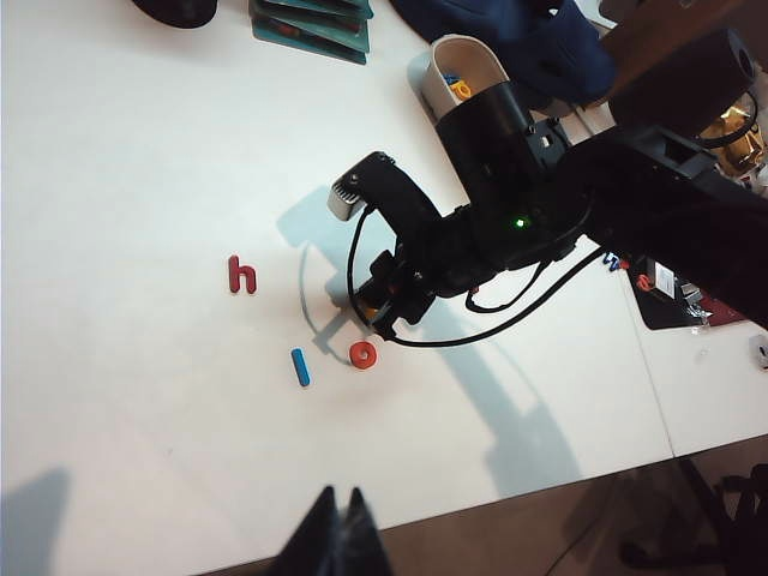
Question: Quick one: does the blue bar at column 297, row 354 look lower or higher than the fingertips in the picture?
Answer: The blue bar at column 297, row 354 is higher in the picture.

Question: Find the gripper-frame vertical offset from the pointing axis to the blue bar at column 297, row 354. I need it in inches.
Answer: Move the gripper 7.4 inches down.

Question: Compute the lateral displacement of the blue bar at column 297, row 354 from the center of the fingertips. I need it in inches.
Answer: That's 3.0 inches to the left.

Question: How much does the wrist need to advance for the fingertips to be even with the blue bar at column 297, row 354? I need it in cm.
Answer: About 30.6 centimeters along the axis.

